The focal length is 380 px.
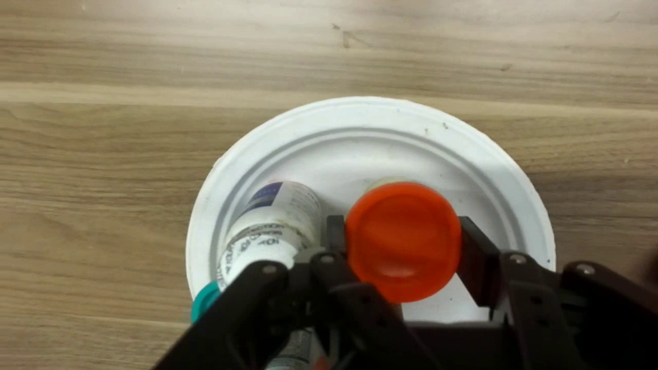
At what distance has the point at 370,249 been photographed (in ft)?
0.526

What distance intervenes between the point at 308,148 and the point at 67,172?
0.164 metres

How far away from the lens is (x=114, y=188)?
9.78 inches

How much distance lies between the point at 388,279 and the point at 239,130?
0.130 metres

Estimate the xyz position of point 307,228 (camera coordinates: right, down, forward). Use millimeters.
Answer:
(-11, 19, 175)

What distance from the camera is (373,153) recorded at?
22.2 centimetres

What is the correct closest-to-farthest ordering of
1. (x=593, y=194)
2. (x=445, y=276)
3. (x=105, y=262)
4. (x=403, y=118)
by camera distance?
(x=445, y=276) < (x=403, y=118) < (x=593, y=194) < (x=105, y=262)

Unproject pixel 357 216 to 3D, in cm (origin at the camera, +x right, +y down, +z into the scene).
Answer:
(1.1, 1.2, 15.7)

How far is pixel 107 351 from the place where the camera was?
28.3 cm

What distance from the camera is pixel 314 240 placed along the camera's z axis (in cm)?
17.4

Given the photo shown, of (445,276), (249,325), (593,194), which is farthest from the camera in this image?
(593,194)

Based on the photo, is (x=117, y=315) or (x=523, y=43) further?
(x=117, y=315)

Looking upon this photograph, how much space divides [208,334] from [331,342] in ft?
0.114

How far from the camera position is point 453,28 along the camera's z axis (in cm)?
20.6

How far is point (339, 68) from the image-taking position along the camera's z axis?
0.217 meters

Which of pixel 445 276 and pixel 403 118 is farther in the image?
pixel 403 118

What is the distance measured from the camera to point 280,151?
8.42 inches

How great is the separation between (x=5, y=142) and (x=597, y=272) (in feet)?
1.073

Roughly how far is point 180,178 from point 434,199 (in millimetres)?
165

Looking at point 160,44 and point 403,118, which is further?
point 160,44

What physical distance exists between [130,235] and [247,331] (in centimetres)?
20.0

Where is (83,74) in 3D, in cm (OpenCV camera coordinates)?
(-15.2, -7.0, 23.1)

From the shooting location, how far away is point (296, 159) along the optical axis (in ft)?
0.730
